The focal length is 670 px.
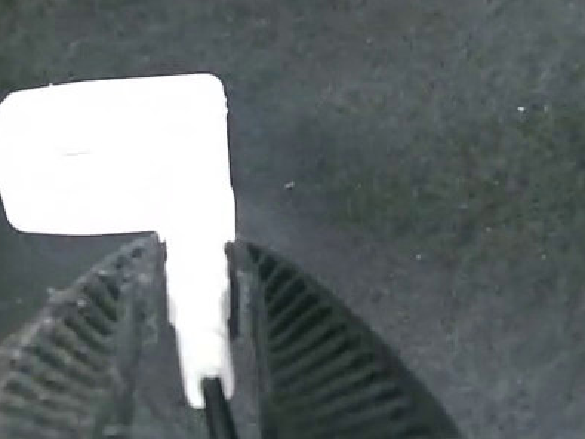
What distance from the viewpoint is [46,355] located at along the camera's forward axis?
95mm

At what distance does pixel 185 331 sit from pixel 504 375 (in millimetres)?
97

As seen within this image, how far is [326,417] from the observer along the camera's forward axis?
89 millimetres

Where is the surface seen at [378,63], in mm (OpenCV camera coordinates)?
(18, -33, 141)

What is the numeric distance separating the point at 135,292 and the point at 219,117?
41 millimetres

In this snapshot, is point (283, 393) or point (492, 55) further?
point (492, 55)

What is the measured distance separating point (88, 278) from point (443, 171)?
8.3 cm

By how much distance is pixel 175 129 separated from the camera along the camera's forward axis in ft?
0.429

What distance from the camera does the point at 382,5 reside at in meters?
0.135

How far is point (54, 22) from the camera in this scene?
0.134m

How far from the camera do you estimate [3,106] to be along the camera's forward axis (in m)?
0.137

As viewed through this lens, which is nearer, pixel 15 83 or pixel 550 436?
pixel 15 83

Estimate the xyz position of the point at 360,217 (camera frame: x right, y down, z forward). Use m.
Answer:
(0.016, -0.001, 0.160)

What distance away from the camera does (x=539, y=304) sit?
0.570 feet

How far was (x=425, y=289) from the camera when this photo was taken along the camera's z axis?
17.1cm

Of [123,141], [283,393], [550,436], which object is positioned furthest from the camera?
[550,436]

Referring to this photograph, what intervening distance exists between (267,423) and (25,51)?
0.094m
